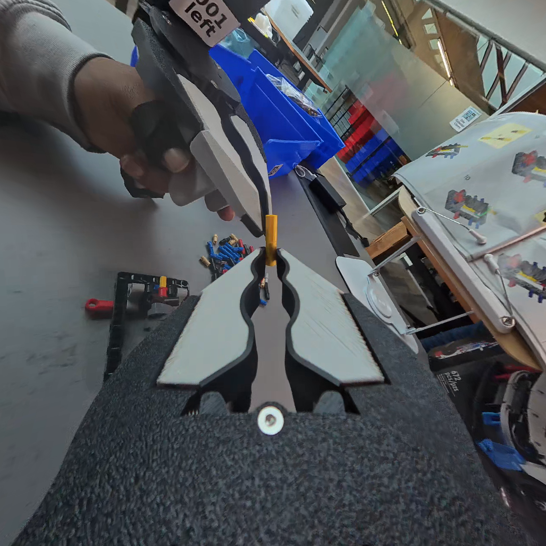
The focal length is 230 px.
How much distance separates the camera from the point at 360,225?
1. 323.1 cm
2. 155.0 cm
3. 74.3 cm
1
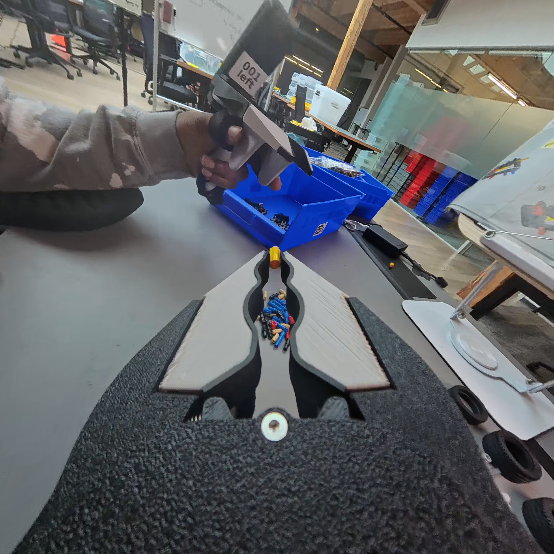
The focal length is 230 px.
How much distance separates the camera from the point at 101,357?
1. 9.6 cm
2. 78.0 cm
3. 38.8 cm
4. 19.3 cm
4
